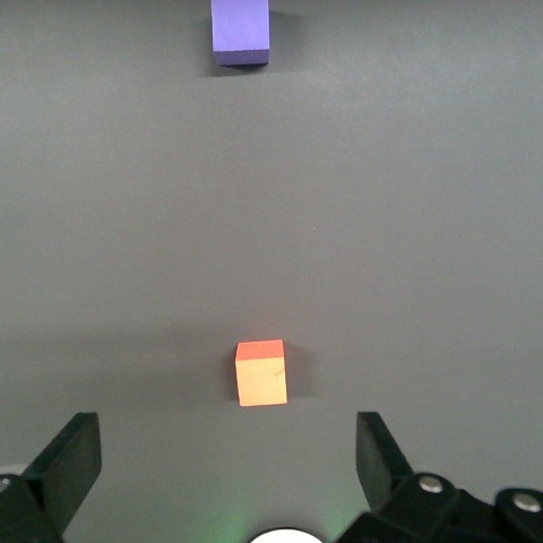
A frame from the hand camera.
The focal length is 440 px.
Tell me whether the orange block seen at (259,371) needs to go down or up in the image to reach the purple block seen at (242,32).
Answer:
up
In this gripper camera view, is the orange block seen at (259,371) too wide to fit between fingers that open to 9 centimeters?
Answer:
no
